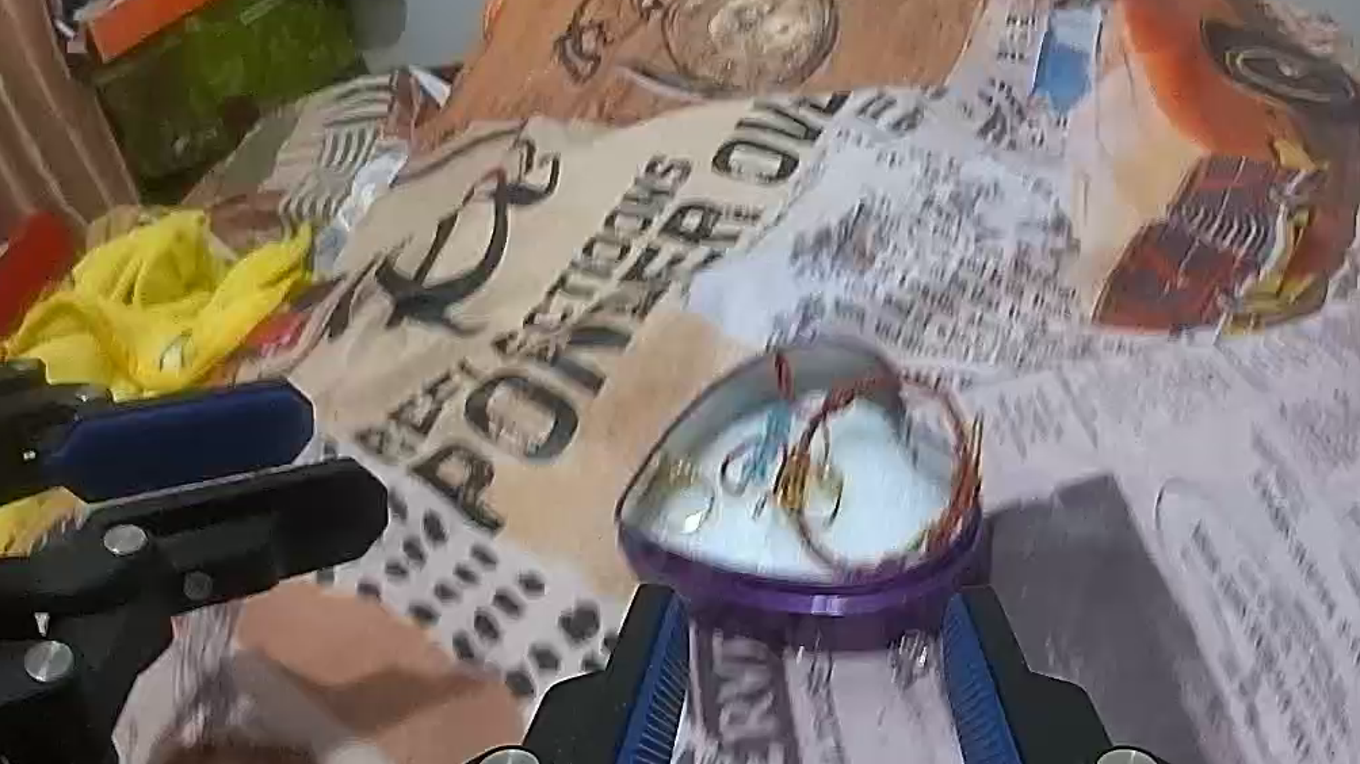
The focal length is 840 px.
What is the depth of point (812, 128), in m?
0.404
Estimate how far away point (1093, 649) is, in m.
0.213
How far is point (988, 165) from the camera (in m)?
0.383
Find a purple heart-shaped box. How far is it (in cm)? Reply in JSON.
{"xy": [817, 587], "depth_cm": 21.0}
